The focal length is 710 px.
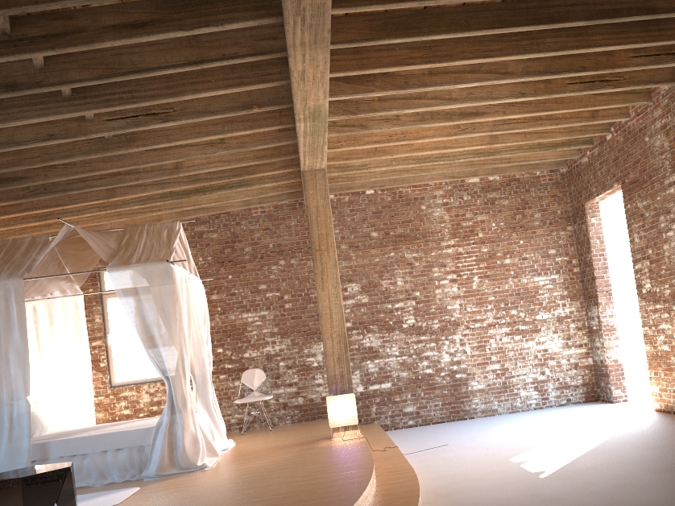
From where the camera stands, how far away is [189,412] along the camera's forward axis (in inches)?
281

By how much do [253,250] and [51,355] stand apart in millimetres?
3257

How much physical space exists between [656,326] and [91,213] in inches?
293

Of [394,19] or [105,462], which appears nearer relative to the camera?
[394,19]

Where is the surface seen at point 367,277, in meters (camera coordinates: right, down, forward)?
(0.47, 0.38, 10.87)

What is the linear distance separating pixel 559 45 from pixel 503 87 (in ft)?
3.90

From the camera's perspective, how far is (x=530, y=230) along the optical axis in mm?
11040

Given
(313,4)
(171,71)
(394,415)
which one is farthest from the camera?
(394,415)

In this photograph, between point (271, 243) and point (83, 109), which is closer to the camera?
point (83, 109)

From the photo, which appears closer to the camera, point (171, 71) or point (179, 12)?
point (179, 12)

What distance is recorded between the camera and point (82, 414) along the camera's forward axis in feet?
29.1

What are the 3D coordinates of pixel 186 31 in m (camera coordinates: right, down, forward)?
(-1.05, -1.53, 5.14)

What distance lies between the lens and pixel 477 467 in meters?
6.69

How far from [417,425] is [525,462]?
4.04 meters

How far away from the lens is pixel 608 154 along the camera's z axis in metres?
9.53

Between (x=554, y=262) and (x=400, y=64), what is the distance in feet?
18.7

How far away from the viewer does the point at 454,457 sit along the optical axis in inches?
293

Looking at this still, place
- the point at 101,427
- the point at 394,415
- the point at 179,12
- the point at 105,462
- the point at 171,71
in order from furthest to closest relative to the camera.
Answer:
1. the point at 394,415
2. the point at 101,427
3. the point at 105,462
4. the point at 171,71
5. the point at 179,12

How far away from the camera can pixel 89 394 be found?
890cm

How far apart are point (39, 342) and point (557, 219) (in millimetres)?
7632

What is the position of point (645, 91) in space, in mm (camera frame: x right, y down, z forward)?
(3588, -1884, 8246)

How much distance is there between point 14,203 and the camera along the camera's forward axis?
857cm

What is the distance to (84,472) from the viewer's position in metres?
6.94
